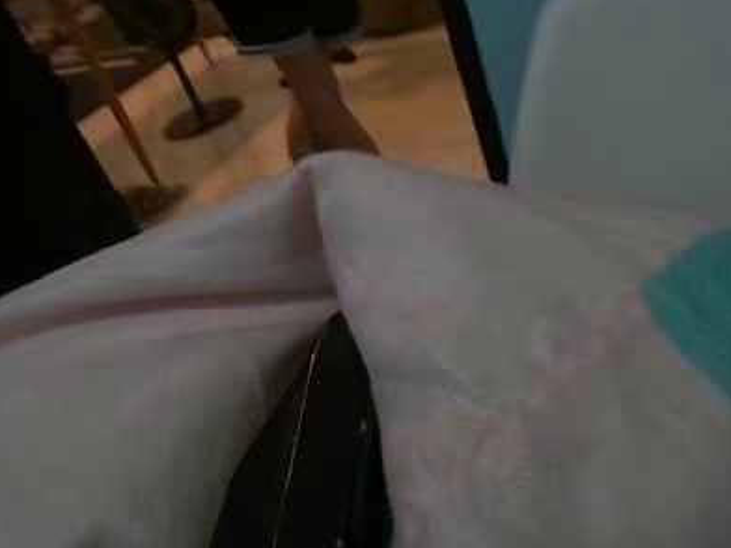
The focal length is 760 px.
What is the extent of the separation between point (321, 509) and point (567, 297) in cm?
2.9

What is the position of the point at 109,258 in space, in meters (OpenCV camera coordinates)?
(-0.037, -0.003, 0.116)

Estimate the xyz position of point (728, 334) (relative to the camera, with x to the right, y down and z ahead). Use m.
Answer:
(0.033, 0.005, 0.065)

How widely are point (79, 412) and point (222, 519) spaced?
3.0 cm

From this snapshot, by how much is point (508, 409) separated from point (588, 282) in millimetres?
16

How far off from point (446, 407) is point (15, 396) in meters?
0.061

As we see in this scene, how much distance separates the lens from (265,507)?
0.070 meters

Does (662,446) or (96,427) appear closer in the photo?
(662,446)

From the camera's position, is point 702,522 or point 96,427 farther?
point 96,427

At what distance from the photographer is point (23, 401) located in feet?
0.324

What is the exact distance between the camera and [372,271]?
0.081 metres

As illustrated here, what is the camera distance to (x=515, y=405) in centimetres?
6.4

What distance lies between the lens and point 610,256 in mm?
75

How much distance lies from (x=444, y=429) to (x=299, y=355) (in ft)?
0.112

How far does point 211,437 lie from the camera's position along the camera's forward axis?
0.085 m

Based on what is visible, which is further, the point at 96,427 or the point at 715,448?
the point at 96,427

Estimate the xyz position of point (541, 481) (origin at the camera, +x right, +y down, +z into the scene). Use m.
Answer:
(0.014, 0.017, 0.061)

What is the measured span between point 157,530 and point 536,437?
3.9 cm

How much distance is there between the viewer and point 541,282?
73 mm

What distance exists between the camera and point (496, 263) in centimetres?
7.6

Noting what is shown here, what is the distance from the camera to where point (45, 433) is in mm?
91
